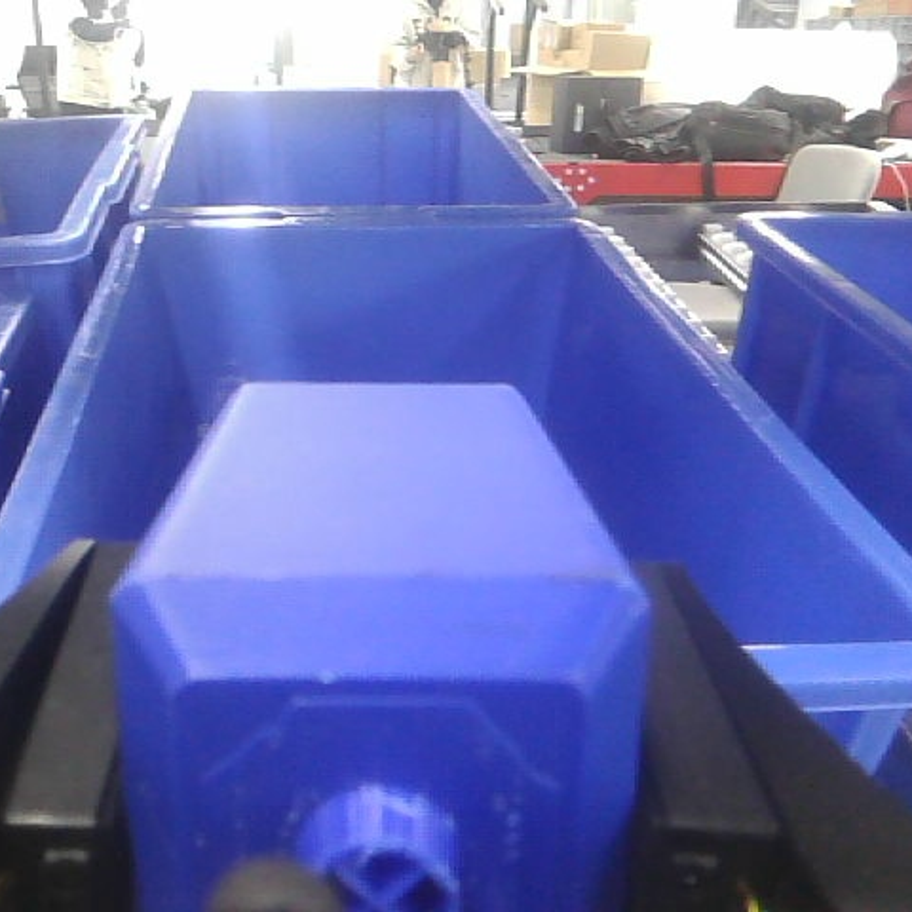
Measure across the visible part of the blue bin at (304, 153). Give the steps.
Physical size ≈ 33.6 cm
Opposite edges: (154, 154), (526, 152)
Size in pixels = √((526 - 154)² + (154 - 152)²) = 372 px
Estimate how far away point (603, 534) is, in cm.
8.5
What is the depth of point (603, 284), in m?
0.640
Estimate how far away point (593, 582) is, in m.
0.077
